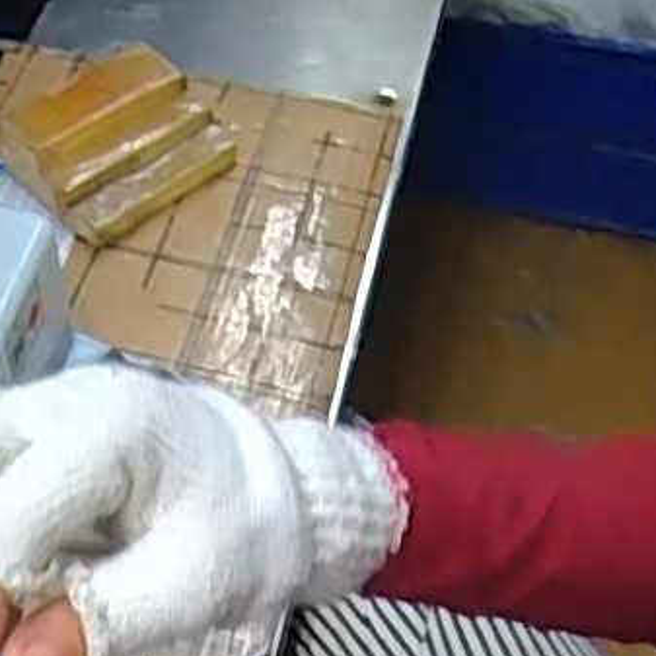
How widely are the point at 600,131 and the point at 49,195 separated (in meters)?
1.21

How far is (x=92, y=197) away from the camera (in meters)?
0.55

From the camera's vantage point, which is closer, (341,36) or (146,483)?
(146,483)

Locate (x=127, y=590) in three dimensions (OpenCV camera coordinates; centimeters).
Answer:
(-4.9, 6.5, 26.1)

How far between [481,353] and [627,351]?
0.693ft

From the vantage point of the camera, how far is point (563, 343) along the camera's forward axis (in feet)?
5.34

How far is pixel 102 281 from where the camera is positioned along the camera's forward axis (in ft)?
1.74

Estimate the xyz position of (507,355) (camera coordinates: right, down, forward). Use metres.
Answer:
(0.247, 0.043, 1.604)

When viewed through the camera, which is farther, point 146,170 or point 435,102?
point 435,102

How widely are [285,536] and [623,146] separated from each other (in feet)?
4.77

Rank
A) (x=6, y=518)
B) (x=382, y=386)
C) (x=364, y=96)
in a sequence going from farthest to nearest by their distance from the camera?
(x=382, y=386)
(x=364, y=96)
(x=6, y=518)

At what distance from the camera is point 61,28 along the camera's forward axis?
2.188 feet

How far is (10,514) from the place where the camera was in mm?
246

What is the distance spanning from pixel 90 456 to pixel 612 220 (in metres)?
1.58

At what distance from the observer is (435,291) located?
1596mm

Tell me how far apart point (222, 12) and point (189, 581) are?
49.9 cm

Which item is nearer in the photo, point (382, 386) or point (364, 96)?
point (364, 96)

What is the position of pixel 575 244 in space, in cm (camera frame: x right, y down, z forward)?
(36.4, -12.0, 174.7)

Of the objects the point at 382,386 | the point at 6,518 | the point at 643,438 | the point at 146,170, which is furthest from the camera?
the point at 382,386

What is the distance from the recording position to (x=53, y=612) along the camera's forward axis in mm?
253

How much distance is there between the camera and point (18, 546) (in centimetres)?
24.3

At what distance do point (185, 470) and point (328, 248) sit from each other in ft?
1.01

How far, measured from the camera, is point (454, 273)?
163.4 centimetres
